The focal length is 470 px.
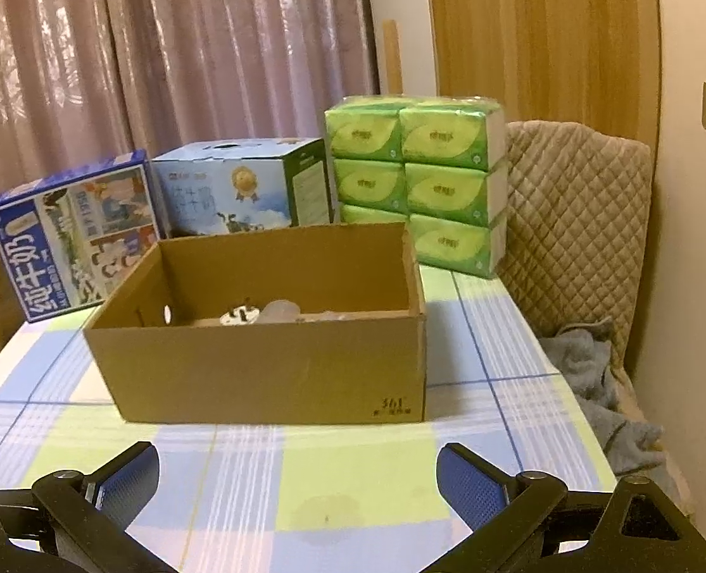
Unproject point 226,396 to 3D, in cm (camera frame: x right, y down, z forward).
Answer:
(-12.4, 10.8, 44.5)

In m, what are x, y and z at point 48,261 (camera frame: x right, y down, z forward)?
(-0.481, -0.051, 0.645)

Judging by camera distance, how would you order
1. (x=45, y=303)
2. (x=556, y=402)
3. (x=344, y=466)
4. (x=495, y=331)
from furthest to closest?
(x=45, y=303)
(x=495, y=331)
(x=556, y=402)
(x=344, y=466)

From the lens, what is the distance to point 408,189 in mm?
695

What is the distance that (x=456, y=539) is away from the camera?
1.097 ft

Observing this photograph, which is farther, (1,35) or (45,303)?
(1,35)

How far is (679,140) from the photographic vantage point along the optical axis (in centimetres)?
76.0

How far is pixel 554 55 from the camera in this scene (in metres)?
0.750

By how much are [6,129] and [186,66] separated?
0.785 metres

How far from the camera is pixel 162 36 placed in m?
1.343

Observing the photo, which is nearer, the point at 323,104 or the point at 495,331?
the point at 495,331

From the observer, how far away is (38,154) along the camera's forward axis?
4.901 ft

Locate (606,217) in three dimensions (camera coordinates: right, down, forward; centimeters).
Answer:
(49.8, -14.4, 82.8)

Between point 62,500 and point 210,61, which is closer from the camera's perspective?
point 62,500

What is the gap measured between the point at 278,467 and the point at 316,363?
0.105 m

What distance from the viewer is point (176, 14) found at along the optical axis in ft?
4.431

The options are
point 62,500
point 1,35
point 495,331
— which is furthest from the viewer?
point 1,35

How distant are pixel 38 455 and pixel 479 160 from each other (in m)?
0.662

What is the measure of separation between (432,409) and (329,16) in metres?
1.416

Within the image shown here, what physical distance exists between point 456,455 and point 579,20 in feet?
2.983

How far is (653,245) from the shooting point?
89.9 cm

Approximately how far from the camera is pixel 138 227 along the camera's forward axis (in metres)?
0.684

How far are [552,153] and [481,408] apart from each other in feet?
1.783
